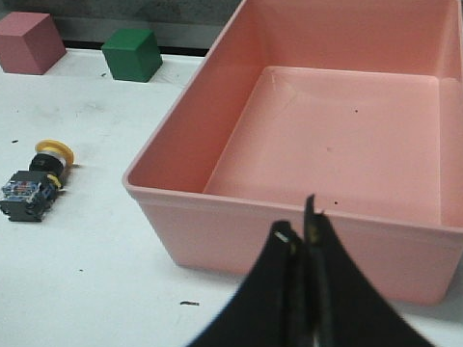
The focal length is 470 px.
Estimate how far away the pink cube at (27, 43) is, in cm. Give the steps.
Physical span ≈ 9.3 cm
Opposite edges: (10, 13), (44, 73)
Span in the image = sqrt((44 - 10)^2 + (73 - 13)^2) = 69 px
Distance = focal length * physical span / span in the image = 470 * 9.3 / 69 = 63.3 cm
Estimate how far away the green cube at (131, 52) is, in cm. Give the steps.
Physical span ≈ 6.6 cm
Opposite edges: (131, 29), (131, 80)
Span in the image = 80 - 29 = 51 px
Distance = focal length * physical span / span in the image = 470 * 6.6 / 51 = 60.8 cm
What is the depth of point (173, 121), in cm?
39.3
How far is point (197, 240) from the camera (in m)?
0.358
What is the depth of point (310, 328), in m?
0.100
